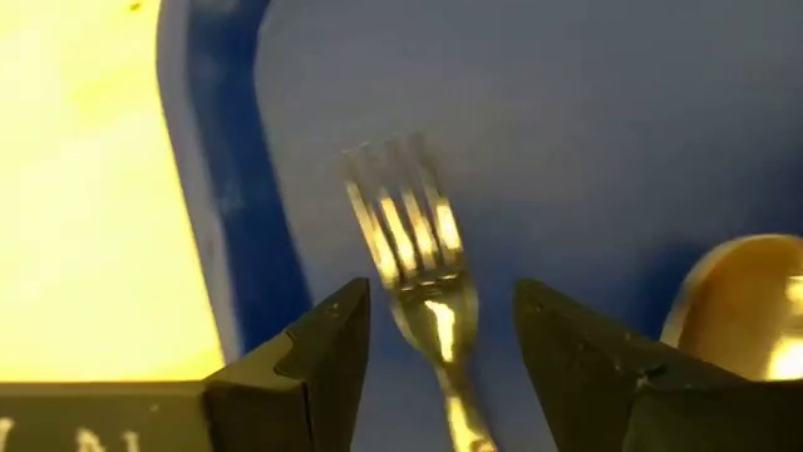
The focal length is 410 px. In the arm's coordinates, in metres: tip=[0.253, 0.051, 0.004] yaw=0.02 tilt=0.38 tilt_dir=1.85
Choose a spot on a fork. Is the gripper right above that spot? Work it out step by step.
Fork: pixel (414, 269)
Spot straight below the gripper: (443, 293)
Gap right in the image ≈ -0.009 m
Gap up in the image ≈ 0.007 m
Image right, in the arm's axes = (cos(yaw), sin(yaw)) = (cos(0.02), sin(0.02)) = (1.000, 0.020)
Image up, in the arm's axes = (-sin(yaw), cos(yaw)) = (-0.020, 1.000)
Move = gap right × image right + gap up × image up = -0.009 × (1.000, 0.020) + 0.007 × (-0.020, 1.000) = (-0.009, 0.007) m
New position = tip + move = (0.253, 0.051) + (-0.009, 0.007) = (0.244, 0.058) m
Distance to move = √((-0.009)² + 0.007²) = 0.011 m
Lined up (within 0.02 m)? 0.011 < 0.02, so yes
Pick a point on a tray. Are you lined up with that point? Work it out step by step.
Tray: pixel (220, 188)
Spot straight below the gripper: (443, 293)
Gap right in the image ≈ -0.065 m
Gap up in the image ≈ 0.031 m
Image right, in the arm's axes = (cos(yaw), sin(yaw)) = (cos(0.02), sin(0.02)) = (1.000, 0.020)
Image up, in the arm's axes = (-sin(yaw), cos(yaw)) = (-0.020, 1.000)
Move = gap right × image right + gap up × image up = -0.065 × (1.000, 0.020) + 0.031 × (-0.020, 1.000) = (-0.066, 0.030) m
New position = tip + move = (0.253, 0.051) + (-0.066, 0.030) = (0.187, 0.081) m
Distance to move = √((-0.066)² + 0.030²) = 0.072 m
Lined up (within 0.02 m)? 0.072 ≥ 0.02, so no
